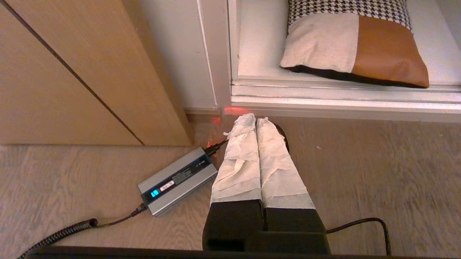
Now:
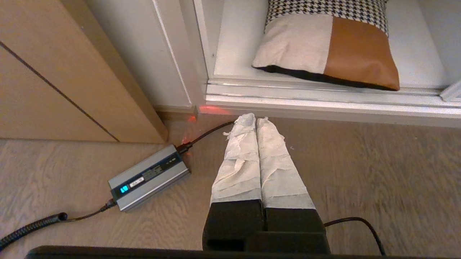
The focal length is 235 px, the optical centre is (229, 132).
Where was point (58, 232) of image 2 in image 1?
[88, 239]
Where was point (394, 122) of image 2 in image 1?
[419, 119]
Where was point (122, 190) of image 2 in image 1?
[153, 195]
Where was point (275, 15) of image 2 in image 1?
[299, 14]
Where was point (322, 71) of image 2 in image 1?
[350, 70]
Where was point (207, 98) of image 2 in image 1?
[232, 99]
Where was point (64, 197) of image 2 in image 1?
[92, 202]
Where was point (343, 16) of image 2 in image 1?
[369, 14]
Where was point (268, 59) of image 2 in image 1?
[296, 59]
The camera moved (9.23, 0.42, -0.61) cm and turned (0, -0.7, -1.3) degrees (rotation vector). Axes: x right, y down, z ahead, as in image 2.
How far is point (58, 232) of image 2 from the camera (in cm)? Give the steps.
Match in image 1: (88, 239)
Lens distortion: small
Corrected for the turn = (88, 239) rotated by (0, 0.7, 1.3) degrees = (90, 235)
Shift in x = 90 - 58 = 32 px
Pixels from centre = 90 - 229 = -139 px
Depth = (focal length * move right - pixels from centre * move ahead) / shift = (235 * 9.23 - (-139) * (-0.61)) / 32 = (2169.05 - 84.79) / 32 = 2084.26 / 32 = 65.1 cm
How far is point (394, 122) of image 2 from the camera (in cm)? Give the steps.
Match in image 1: (419, 119)
Lens distortion: small
Corrected for the turn = (419, 119) rotated by (0, 0.7, 1.3) degrees = (424, 123)
Shift in x = 424 - 394 = 30 px
Pixels from centre = 424 - 229 = 195 px
Depth = (focal length * move right - pixels from centre * move ahead) / shift = (235 * 9.23 - 195 * (-0.61)) / 30 = (2169.05 - (-118.95)) / 30 = 2288 / 30 = 76.3 cm
